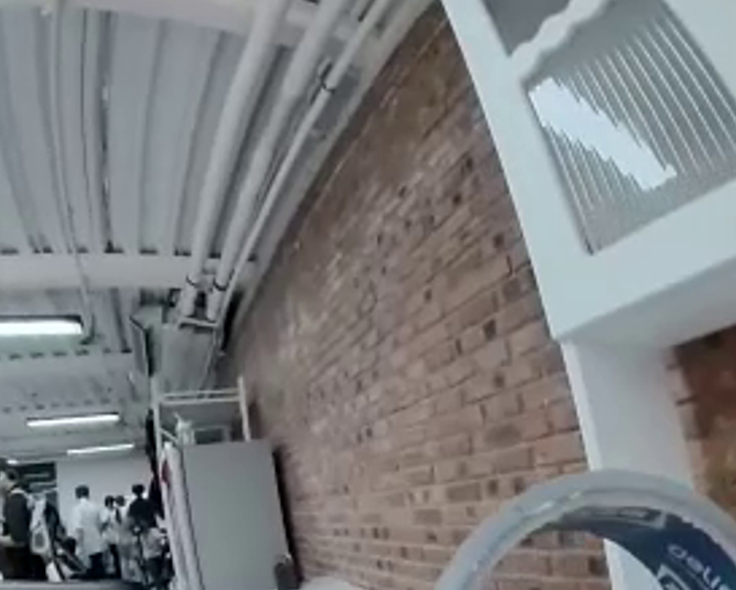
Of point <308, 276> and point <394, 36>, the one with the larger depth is point <308, 276>.
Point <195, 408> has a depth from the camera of 286 centimeters.
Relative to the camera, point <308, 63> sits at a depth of 151 centimeters.
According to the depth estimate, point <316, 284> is 197 centimeters from the camera.
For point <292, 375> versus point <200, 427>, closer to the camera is point <292, 375>.
